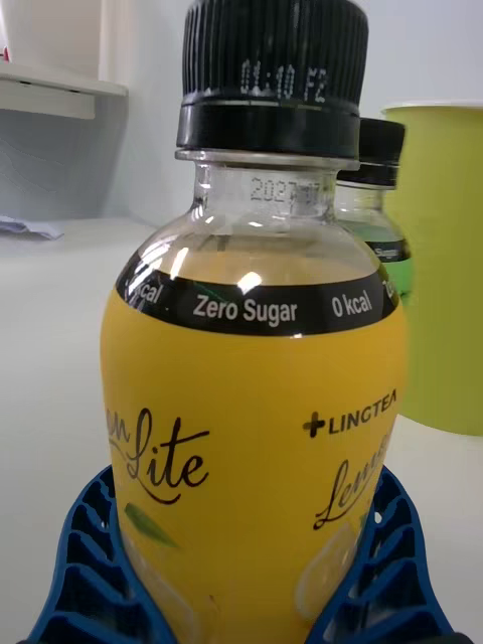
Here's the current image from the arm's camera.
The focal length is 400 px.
Input: ok so the spot at [446, 573] and the spot at [51, 275], which one is further away from the camera in this shot
Output: the spot at [51, 275]
Input: How far is the spot at [51, 275] located from the spot at [30, 204]?
Output: 76.7 cm
Input: I want to know how far the spot at [438, 564] is from the camera.
Output: 21.2 cm
Input: Find the depth of the spot at [126, 82].
Output: 77.7 cm
Input: Say the depth of the spot at [30, 204].
Output: 115.0 cm
Input: How far away from the viewer does the spot at [52, 139] sit?
Output: 99.0 cm
Input: Depth of the spot at [128, 196] from the viewer?
Output: 87.8 cm
